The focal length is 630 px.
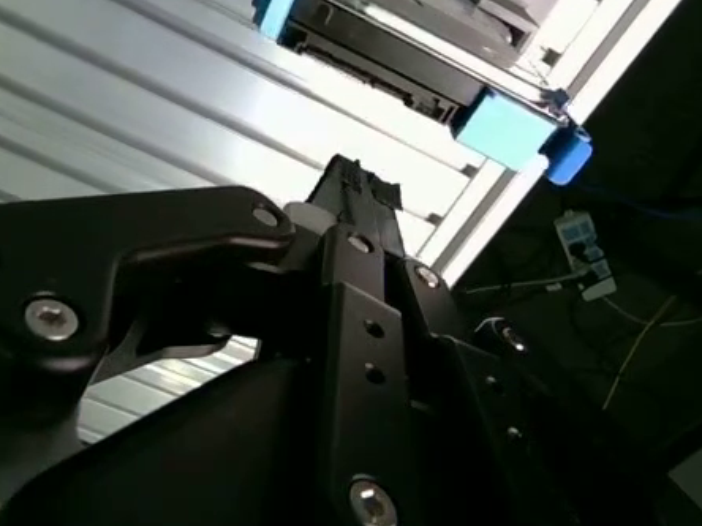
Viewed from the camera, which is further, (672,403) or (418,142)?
(672,403)

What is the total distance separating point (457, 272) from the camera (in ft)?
1.422

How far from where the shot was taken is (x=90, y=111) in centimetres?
36.5

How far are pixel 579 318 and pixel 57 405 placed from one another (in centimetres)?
156.6

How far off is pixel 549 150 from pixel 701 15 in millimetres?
1143

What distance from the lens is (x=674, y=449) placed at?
5.772 feet

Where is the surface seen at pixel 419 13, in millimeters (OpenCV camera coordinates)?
(23, -86, 213)

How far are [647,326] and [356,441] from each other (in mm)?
1605

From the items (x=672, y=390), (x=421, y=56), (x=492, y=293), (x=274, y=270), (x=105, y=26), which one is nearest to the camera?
(x=274, y=270)

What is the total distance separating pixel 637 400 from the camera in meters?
1.669

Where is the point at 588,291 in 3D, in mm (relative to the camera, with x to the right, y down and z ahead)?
(539, 64, 1458)

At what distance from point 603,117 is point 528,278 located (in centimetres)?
39.8

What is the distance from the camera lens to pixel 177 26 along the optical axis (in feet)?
1.106

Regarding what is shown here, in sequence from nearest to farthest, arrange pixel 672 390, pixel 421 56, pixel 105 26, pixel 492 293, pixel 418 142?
pixel 421 56
pixel 105 26
pixel 418 142
pixel 492 293
pixel 672 390

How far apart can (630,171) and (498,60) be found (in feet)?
3.967

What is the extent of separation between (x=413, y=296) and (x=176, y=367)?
40.8cm

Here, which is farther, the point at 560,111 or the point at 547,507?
the point at 560,111

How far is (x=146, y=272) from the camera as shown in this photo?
3.55 inches

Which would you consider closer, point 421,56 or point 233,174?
point 421,56

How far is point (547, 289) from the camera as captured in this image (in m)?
1.474

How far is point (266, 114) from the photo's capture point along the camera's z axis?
36.8 cm

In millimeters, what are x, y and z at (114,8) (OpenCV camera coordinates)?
(-130, -140, 332)

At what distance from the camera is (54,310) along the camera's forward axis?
71 millimetres
